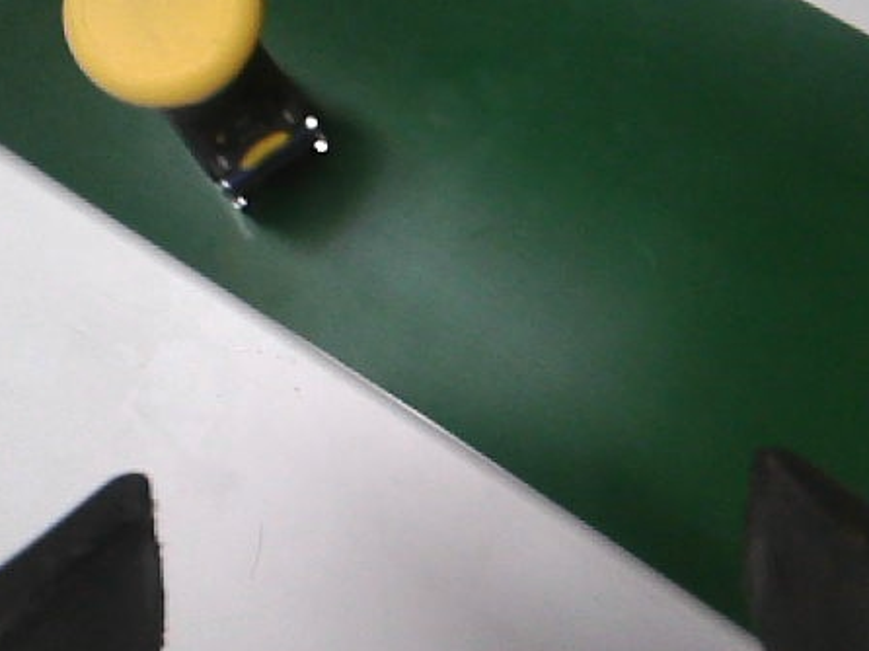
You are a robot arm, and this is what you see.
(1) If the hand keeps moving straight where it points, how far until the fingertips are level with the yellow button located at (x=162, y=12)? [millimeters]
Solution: 81 mm more.
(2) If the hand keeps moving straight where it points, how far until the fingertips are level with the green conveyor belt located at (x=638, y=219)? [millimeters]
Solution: 139 mm more.
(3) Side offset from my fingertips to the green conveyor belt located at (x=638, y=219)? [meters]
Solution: Roughly 0.046 m right.
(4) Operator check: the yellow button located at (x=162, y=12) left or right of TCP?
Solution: Left.
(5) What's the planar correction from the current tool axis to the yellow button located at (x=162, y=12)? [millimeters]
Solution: It's 54 mm left and 54 mm up.
